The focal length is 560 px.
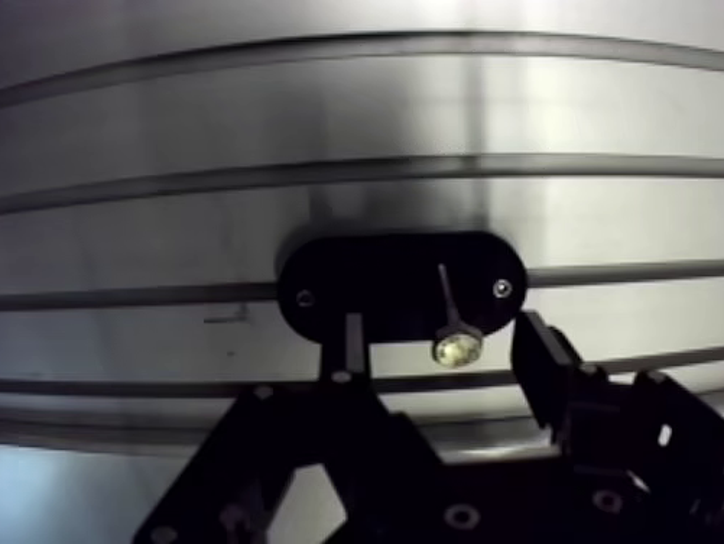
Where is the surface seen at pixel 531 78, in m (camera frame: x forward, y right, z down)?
(0.206, 0.068, -0.077)

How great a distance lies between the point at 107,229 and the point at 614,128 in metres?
0.22

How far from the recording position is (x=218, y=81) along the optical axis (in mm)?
204

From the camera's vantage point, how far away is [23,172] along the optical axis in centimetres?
21.5

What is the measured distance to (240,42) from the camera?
0.20 meters

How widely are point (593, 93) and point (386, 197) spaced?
0.321 feet

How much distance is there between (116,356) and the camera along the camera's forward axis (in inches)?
9.78

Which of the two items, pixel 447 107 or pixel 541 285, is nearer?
pixel 447 107

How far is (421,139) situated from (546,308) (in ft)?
0.31

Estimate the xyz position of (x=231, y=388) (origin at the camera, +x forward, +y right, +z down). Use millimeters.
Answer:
(257, -62, 56)

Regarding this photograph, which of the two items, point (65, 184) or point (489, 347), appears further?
point (489, 347)

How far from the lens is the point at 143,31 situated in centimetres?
19.5

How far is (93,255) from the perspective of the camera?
230 millimetres

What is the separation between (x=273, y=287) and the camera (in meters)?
0.24

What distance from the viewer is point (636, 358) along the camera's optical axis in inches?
9.95

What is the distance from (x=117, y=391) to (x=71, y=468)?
0.197 feet

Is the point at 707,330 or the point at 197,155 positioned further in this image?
the point at 707,330

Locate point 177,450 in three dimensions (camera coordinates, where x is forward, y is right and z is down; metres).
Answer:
(0.259, -0.093, 0.090)

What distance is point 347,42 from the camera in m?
0.20

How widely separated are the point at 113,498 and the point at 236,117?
21.7 cm

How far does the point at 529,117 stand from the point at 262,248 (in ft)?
0.40
